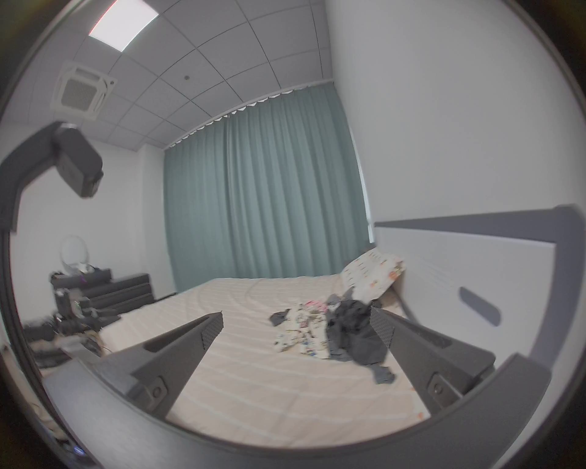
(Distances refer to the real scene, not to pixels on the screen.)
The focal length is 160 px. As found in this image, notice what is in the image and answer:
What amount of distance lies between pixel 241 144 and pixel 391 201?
207.7cm

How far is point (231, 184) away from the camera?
2053mm

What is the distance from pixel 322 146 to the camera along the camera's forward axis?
1.76 meters

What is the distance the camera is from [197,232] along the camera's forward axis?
2271mm

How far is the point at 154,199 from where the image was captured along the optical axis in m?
2.30

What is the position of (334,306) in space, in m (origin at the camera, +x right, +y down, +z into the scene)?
(0.219, 0.368, 0.759)

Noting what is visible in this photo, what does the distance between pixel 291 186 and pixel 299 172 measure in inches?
7.41

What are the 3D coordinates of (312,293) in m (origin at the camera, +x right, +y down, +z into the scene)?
(0.150, 0.436, 1.127)

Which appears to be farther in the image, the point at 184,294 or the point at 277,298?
the point at 184,294

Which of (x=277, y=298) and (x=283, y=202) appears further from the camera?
(x=283, y=202)

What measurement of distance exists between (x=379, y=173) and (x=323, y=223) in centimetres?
89.9

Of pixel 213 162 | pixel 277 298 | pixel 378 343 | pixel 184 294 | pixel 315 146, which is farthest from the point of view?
pixel 213 162

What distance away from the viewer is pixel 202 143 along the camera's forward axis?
2210 mm

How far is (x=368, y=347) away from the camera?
1.441 ft

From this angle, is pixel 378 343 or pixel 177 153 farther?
pixel 177 153

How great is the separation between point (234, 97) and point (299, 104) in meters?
0.98

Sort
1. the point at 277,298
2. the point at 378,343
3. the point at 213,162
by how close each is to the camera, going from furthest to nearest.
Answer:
the point at 213,162 > the point at 277,298 > the point at 378,343

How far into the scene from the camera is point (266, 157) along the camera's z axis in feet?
6.35

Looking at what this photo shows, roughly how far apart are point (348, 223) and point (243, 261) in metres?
1.43

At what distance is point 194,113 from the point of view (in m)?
1.86

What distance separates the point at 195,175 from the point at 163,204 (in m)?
0.99

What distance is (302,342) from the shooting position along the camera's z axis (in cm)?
58.0

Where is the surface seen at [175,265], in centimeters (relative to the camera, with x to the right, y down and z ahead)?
(-212.8, 55.2, 244.2)
